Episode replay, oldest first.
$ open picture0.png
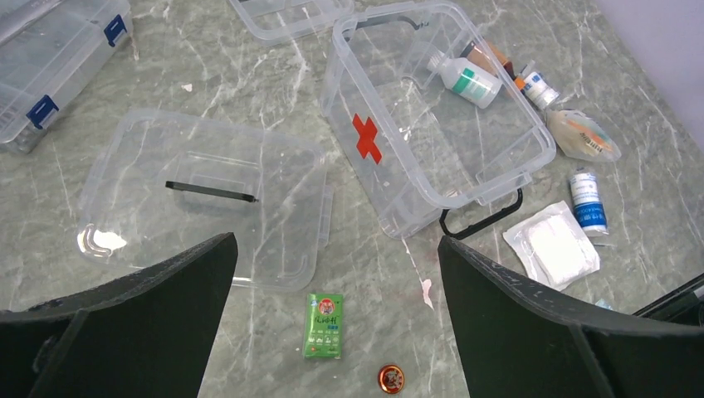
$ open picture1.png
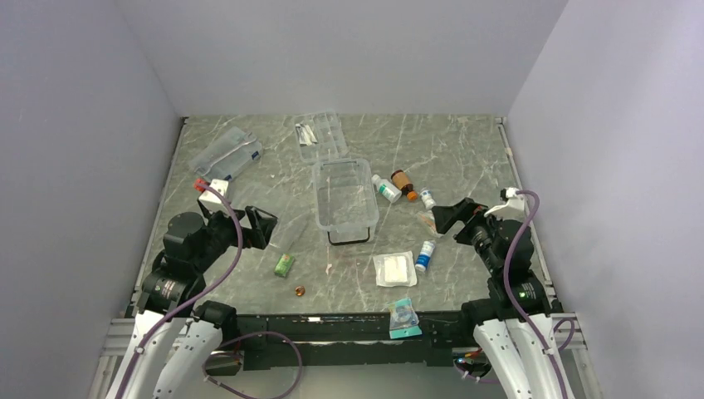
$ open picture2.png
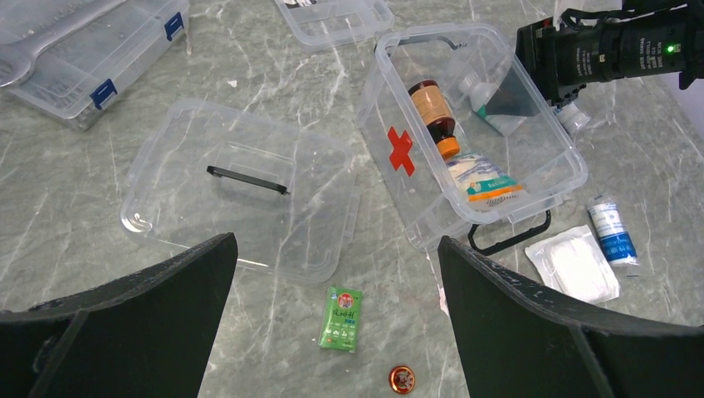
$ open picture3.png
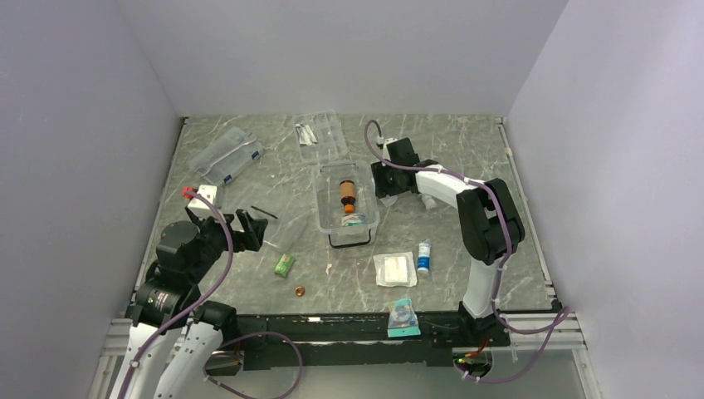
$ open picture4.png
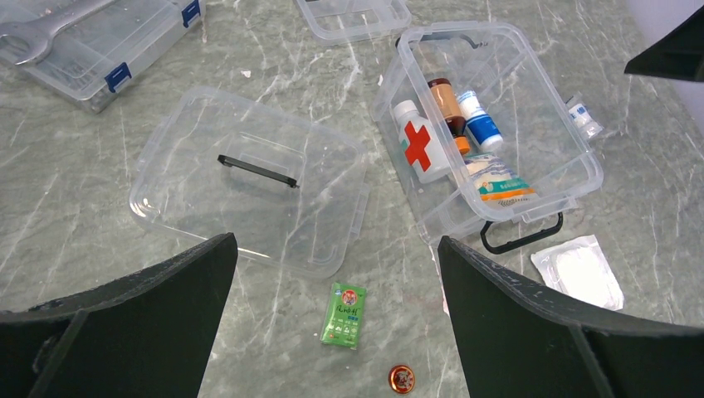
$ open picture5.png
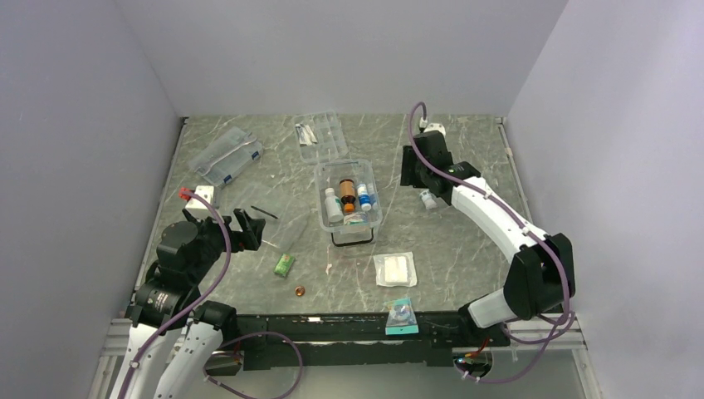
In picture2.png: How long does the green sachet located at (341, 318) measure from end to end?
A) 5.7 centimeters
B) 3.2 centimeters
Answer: A
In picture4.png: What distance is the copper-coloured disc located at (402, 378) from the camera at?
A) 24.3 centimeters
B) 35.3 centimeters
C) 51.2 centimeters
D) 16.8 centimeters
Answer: B
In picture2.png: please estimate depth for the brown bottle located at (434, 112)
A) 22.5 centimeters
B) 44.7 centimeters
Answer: B
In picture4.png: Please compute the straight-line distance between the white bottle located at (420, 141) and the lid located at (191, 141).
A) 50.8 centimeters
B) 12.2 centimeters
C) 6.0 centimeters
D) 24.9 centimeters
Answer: D
